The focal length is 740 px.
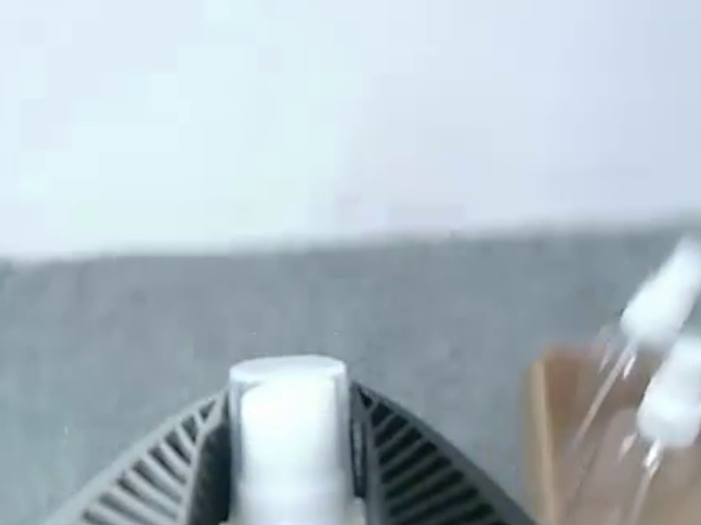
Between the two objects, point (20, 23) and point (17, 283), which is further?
point (17, 283)

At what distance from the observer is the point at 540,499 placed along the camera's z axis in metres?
0.347

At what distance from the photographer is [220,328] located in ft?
1.577

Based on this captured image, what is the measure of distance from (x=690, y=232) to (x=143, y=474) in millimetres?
550

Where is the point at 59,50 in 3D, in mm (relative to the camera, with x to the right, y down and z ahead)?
(-172, -125, 439)

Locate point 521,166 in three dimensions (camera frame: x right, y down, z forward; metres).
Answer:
(0.120, -0.067, 0.526)

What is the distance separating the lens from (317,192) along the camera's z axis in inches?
20.56

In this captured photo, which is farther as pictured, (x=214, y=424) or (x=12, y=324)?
(x=12, y=324)

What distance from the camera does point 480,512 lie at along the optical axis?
9.5 centimetres

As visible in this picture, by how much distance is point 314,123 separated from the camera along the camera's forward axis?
48.8 cm

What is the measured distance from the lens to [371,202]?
53.2cm

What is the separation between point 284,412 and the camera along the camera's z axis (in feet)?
0.384

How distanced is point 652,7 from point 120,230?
376 mm

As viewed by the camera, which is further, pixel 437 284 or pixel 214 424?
pixel 437 284

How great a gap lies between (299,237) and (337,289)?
0.057 m

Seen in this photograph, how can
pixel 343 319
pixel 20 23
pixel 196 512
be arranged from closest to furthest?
pixel 196 512
pixel 20 23
pixel 343 319

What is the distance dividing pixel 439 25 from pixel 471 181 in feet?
0.390

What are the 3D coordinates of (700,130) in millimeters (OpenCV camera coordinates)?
(241, -91, 521)

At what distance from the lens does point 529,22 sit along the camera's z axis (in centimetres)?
45.8

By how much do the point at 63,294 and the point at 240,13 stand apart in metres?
0.222

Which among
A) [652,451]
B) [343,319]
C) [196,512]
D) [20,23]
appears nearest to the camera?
[196,512]

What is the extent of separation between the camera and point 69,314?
48.8cm

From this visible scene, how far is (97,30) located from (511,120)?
0.875 feet
